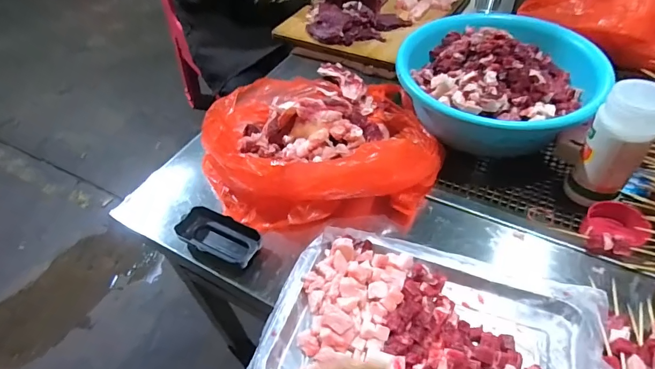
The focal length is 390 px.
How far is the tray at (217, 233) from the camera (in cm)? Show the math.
Opposite edges: (182, 219), (257, 252)
Actual size ~ 10.5 cm
Size in the image = sqrt((257 - 182)**2 + (252 - 219)**2) = 82 px
Depth = focal length * actual size / size in the image = 390 * 10.5 / 82 = 49.9 cm
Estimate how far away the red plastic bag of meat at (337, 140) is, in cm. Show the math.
Opposite edges: (202, 156), (443, 156)
Actual size ~ 36.1 cm
Size in the image = 443 - 202 = 241 px
Depth = focal length * actual size / size in the image = 390 * 36.1 / 241 = 58.4 cm
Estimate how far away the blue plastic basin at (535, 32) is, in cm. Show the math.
Opposite edges: (398, 81), (615, 81)
Actual size ~ 34.3 cm
Size in the image = 615 - 398 = 217 px
Depth = focal length * actual size / size in the image = 390 * 34.3 / 217 = 61.6 cm
